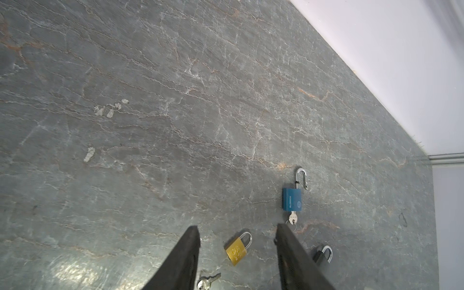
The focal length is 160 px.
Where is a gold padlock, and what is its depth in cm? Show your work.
Pixel: (235, 250)
Endpoints: (233, 240), (246, 253)
Size in pixels = sqrt((246 - 233)^2 + (253 - 240)^2) = 18 px
Physical size: about 2.7 cm
Distance from the camera = focal length * physical size / size in pixels = 160 * 2.7 / 18 = 24.0 cm
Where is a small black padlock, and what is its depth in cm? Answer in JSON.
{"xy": [321, 260], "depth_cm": 29.2}
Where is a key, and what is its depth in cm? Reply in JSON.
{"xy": [205, 280], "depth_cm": 21.0}
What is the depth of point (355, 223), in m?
0.364
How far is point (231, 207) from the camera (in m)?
0.242
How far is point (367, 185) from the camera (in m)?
0.410
